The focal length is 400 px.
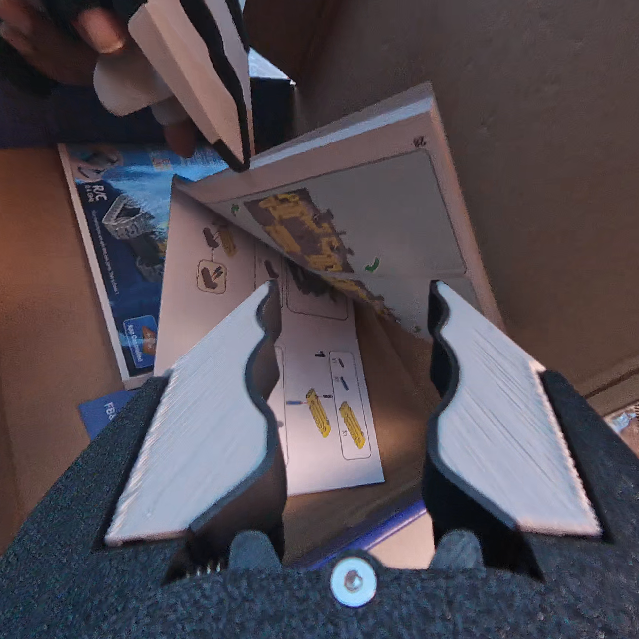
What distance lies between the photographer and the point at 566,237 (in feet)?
0.56

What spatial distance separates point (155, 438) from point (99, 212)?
0.24 metres

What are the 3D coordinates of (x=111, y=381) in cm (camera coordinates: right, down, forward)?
(-10.9, 3.3, 22.6)

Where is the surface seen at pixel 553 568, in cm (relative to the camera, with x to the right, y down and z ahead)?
(3.4, 3.5, 5.3)

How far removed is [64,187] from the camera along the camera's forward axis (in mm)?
286

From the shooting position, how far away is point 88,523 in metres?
0.07

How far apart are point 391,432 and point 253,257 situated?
0.15m

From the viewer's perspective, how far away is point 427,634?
0.04m

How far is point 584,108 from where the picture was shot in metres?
0.16

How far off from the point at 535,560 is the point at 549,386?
0.04 metres

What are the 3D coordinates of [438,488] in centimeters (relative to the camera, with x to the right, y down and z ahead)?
(2.2, 3.1, 7.0)

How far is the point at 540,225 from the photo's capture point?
181 mm

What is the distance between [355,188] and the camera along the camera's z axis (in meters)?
0.17

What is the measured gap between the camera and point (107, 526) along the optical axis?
6.5 centimetres

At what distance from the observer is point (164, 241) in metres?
0.28
